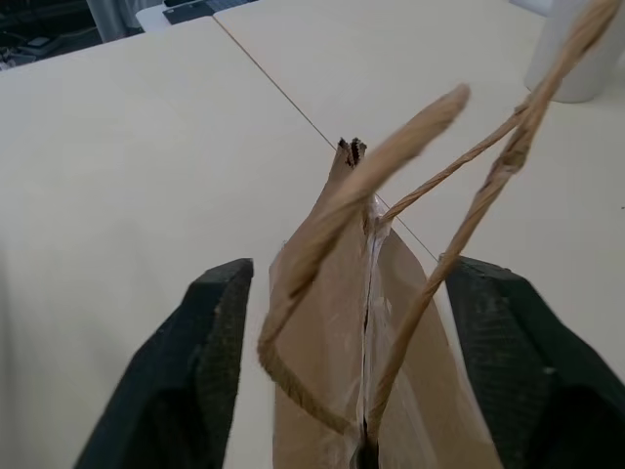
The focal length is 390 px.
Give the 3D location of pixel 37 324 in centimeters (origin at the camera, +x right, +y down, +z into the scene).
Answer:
(-19.0, 6.3, 27.0)

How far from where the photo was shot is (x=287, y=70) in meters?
0.49

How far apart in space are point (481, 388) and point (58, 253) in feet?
1.09

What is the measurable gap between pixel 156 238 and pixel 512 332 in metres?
0.29

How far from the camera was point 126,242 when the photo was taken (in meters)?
0.31

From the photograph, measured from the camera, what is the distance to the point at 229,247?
11.92 inches

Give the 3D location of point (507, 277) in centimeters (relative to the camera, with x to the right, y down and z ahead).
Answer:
(4.1, 0.9, 7.9)

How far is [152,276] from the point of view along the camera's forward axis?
29.0cm

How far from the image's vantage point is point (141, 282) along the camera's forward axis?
0.29 metres

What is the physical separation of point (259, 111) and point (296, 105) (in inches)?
1.68

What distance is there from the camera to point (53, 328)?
0.876ft

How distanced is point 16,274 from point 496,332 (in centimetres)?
35.0

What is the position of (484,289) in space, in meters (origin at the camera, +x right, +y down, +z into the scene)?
(0.037, 0.011, 0.079)

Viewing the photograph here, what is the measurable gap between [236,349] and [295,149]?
0.32 meters

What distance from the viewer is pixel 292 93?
452mm

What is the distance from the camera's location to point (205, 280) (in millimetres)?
83

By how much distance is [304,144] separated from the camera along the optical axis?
387 mm
